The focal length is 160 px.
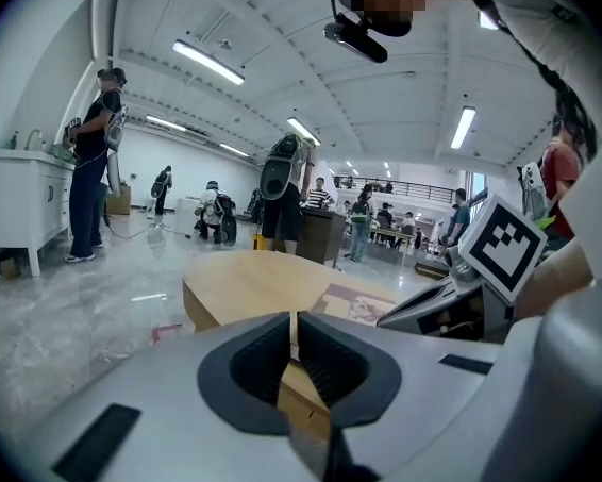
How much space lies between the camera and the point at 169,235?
2.073 metres

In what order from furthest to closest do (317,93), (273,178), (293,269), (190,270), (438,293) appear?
1. (317,93)
2. (273,178)
3. (293,269)
4. (190,270)
5. (438,293)

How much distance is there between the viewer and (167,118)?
2.926 m

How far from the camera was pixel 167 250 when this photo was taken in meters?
1.519

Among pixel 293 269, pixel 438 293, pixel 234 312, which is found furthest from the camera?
pixel 293 269

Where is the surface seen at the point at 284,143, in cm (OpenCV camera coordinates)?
(-17.2, -105.1, 155.0)

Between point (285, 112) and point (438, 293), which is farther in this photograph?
point (285, 112)

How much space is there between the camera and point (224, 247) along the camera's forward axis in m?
2.190

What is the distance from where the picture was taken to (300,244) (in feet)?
6.222

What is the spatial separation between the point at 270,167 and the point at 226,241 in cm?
123.8

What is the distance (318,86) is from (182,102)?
130.42 inches

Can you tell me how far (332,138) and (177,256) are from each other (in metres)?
4.392

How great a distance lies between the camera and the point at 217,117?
3.335 metres

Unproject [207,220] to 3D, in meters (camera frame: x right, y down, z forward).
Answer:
(-1.315, -0.281, 2.065)

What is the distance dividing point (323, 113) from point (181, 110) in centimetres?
371.1

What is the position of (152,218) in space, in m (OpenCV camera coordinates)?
(-3.439, -0.495, 2.894)

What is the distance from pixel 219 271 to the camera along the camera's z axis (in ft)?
1.271

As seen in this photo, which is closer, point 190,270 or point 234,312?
point 234,312

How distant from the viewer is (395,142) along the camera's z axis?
324.5 centimetres

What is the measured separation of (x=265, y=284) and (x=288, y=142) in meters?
1.647

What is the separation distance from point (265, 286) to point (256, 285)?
20 mm

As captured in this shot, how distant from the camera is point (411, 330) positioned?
0.147 metres

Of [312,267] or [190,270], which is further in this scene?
[312,267]
